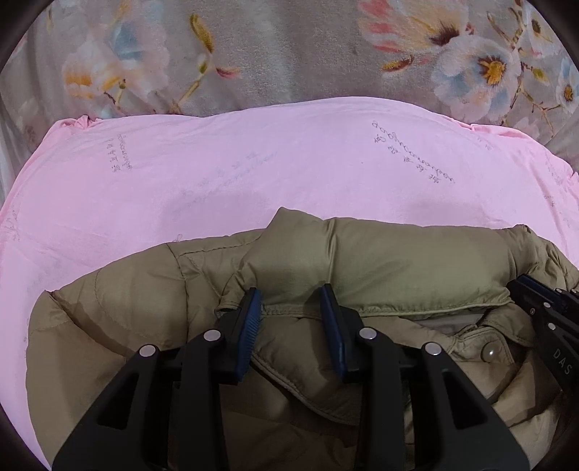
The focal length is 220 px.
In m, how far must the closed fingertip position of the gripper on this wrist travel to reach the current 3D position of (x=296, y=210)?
0.052

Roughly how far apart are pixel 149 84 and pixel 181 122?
0.344 feet

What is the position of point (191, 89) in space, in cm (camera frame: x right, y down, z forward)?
(-15.3, -22.7, 27.0)

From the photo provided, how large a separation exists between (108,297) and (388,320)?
0.153 m

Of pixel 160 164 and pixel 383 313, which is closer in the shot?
pixel 383 313

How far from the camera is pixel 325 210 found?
0.546 feet

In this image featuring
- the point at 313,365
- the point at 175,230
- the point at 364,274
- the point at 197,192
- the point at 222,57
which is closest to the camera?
the point at 313,365

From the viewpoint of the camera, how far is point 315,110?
0.252m

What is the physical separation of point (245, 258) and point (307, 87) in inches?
11.23

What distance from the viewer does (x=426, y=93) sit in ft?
0.853

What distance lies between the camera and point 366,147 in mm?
203

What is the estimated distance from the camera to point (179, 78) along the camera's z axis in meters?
0.248

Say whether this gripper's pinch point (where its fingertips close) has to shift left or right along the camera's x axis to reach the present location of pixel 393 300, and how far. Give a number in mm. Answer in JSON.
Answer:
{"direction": "right", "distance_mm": 53}

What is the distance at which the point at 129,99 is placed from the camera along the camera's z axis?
0.260 meters

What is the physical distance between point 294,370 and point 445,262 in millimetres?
98

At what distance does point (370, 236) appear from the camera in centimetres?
12.1

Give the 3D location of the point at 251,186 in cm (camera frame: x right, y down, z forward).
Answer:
(-3.2, -4.2, 18.8)

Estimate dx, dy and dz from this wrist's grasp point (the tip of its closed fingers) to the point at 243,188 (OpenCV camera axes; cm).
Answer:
(-3.9, -7.5, 5.7)

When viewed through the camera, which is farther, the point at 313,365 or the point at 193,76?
the point at 193,76

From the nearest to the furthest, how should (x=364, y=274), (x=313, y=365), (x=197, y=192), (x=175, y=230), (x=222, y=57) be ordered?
(x=313, y=365)
(x=364, y=274)
(x=175, y=230)
(x=197, y=192)
(x=222, y=57)

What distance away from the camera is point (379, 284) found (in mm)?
105

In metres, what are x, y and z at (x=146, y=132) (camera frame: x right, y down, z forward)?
(-0.200, -0.144, 0.240)

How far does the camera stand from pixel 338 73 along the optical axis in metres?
0.255

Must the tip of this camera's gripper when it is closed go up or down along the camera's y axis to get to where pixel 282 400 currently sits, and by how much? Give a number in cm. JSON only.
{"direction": "down", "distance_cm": 4.2}

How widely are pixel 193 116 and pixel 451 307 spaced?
1.338ft

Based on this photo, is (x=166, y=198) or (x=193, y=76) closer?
(x=166, y=198)

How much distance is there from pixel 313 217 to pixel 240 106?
0.269m
